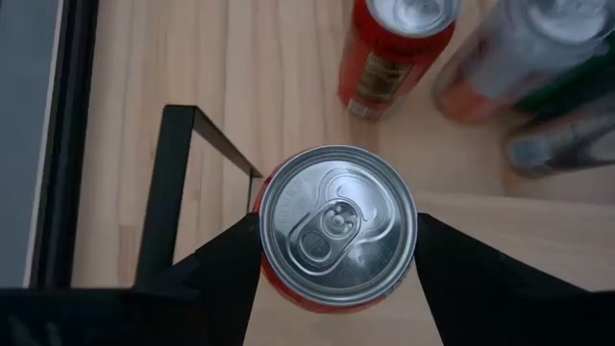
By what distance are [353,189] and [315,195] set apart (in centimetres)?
1.3

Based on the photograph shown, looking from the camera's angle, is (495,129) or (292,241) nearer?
(292,241)

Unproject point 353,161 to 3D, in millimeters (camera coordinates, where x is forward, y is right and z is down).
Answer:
(112, 16, -5)

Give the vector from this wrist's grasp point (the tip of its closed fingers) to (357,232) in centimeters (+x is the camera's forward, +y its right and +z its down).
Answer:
(-0.4, 0.6, 0.0)

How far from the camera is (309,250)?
0.104 metres

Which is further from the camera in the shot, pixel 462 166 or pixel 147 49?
pixel 147 49

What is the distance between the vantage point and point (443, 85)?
273 mm

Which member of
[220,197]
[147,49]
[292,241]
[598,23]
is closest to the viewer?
[292,241]

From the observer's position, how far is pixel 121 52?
12.08 inches

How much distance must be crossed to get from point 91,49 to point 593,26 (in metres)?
0.402

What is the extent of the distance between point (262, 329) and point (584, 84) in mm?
292

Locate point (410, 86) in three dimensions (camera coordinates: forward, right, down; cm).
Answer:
(23.0, 7.5, -6.6)

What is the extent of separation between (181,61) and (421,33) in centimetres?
23.1

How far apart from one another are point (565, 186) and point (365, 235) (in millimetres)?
277

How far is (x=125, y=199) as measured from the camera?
0.914 ft

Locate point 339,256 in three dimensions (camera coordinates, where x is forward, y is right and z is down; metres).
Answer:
(0.103, 0.010, 0.027)

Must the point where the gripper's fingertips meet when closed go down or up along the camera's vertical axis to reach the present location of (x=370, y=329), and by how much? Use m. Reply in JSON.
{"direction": "down", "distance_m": 0.089}

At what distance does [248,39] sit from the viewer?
309 millimetres

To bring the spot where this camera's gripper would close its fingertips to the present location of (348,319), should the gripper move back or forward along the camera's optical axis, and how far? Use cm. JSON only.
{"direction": "forward", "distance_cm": 11.1}

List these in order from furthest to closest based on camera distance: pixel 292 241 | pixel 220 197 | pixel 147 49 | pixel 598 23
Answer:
pixel 147 49, pixel 220 197, pixel 598 23, pixel 292 241

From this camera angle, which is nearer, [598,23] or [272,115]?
[598,23]

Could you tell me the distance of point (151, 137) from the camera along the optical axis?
29.0 cm

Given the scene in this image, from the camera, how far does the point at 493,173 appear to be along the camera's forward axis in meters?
0.282

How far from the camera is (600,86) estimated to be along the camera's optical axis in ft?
0.684

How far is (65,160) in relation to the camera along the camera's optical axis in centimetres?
27.0

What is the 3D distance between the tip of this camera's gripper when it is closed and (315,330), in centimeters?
14.1

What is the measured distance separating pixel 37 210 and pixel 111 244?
6.4 cm
